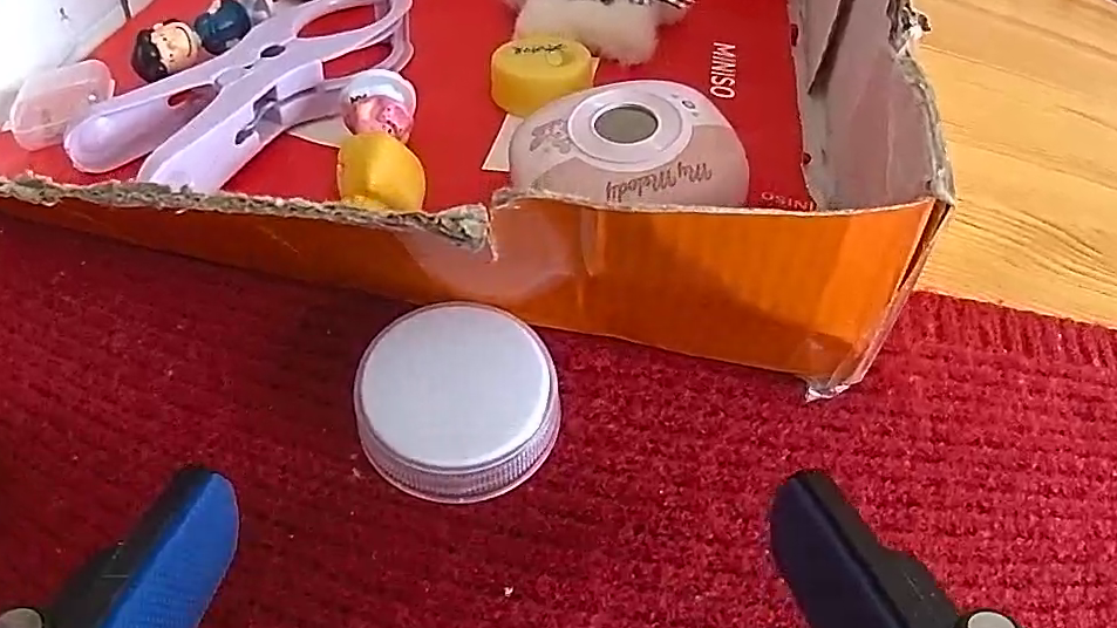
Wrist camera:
can see the round white lid:
True.
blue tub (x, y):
Not visible.
